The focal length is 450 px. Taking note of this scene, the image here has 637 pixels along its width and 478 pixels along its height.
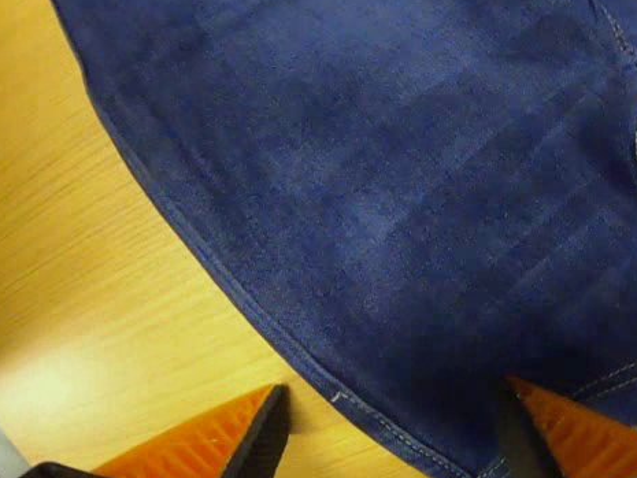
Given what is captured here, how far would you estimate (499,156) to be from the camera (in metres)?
0.13

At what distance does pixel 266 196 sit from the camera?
0.14m

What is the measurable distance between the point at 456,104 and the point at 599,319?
3.85 inches

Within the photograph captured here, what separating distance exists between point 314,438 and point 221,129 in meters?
0.12

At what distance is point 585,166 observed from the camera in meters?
0.13

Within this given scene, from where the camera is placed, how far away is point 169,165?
141 mm

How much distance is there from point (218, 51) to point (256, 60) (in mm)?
16

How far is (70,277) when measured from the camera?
15.1 cm

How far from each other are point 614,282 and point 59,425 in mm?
233

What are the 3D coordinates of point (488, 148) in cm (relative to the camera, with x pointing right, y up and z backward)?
(5.5, 3.3, -13.2)

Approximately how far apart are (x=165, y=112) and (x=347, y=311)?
98 millimetres

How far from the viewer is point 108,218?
14.9 centimetres

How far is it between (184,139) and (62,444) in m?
0.16

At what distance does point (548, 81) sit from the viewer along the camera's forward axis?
129mm

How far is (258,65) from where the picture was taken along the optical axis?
0.453ft

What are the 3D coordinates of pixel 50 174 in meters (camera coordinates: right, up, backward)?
(-0.109, 0.026, -0.151)

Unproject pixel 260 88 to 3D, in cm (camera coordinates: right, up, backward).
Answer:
(-2.1, 5.6, -13.8)

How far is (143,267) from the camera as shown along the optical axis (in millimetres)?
148
